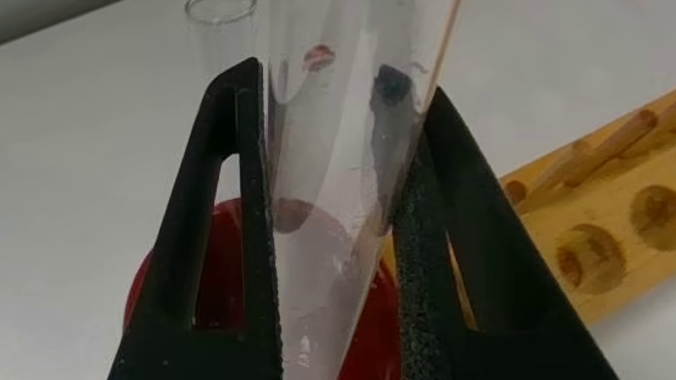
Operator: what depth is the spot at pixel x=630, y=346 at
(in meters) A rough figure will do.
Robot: Approximately 0.35 m
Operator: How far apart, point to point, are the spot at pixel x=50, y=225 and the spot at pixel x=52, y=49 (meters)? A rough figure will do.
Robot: Approximately 0.08 m
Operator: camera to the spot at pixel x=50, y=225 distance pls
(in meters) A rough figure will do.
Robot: Approximately 0.32 m
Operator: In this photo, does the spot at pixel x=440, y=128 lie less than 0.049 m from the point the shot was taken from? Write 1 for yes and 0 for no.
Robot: 0
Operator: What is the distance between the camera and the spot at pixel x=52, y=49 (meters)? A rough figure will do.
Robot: Approximately 0.34 m
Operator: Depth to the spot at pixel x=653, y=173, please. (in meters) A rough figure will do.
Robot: Approximately 0.27 m
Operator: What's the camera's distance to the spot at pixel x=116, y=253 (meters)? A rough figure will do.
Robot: Approximately 0.32 m
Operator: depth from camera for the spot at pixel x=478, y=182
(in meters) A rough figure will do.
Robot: Approximately 0.11 m
